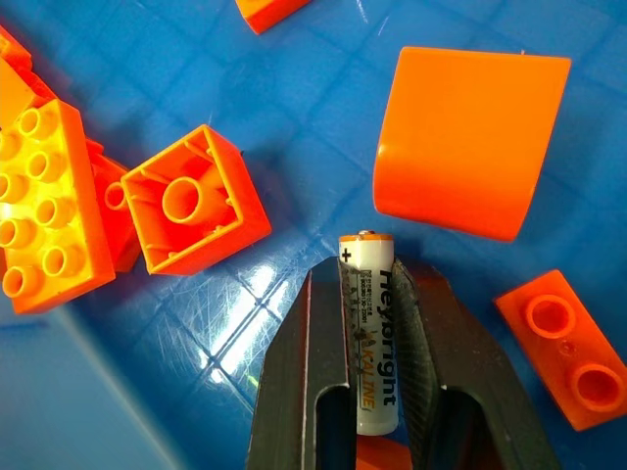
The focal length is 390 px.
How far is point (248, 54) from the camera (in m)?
0.132
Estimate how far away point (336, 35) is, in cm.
12.3
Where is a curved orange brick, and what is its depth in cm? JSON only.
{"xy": [466, 142], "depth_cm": 8.0}
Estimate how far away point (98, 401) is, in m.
0.117
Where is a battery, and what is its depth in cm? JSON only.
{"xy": [370, 334], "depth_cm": 9.0}
